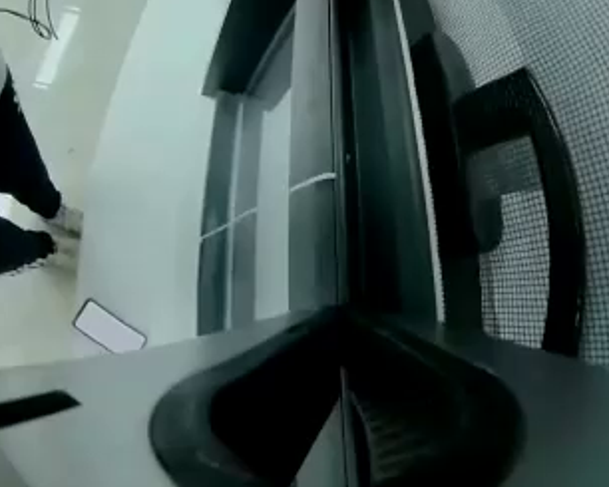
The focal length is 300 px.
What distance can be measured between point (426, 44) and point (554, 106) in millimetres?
76

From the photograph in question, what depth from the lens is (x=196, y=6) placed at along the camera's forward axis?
77.5cm

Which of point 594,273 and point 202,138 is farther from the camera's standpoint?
point 202,138

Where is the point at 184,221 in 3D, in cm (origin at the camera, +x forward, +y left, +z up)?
(82.0, 33.1, 5.1)

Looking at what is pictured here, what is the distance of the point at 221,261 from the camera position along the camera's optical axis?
832 millimetres

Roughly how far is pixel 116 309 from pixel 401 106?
2.723ft

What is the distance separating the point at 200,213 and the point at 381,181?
781mm

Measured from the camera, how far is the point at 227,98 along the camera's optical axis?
0.79m

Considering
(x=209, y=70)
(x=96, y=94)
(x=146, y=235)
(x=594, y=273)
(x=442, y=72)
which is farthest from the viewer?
(x=96, y=94)

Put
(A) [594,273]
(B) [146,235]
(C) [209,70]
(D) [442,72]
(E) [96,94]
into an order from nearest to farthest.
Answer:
(A) [594,273]
(D) [442,72]
(C) [209,70]
(B) [146,235]
(E) [96,94]

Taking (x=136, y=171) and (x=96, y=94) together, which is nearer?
(x=136, y=171)

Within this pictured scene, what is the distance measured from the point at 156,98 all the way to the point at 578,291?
0.97m

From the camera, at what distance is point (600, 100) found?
86 millimetres

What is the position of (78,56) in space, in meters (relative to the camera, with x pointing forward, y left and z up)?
(0.990, 1.015, 0.726)

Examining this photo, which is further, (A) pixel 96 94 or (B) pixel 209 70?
(A) pixel 96 94

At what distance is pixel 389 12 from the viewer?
0.12 meters

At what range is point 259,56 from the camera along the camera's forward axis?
0.63 metres

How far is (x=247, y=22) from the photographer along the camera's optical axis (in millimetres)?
513

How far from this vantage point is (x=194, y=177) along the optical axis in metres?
0.83

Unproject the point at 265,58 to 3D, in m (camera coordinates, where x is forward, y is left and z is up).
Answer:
(0.636, 0.106, 0.440)

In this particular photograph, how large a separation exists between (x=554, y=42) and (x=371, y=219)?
0.14 metres

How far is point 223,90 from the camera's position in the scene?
0.77 meters

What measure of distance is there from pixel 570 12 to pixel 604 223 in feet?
0.36
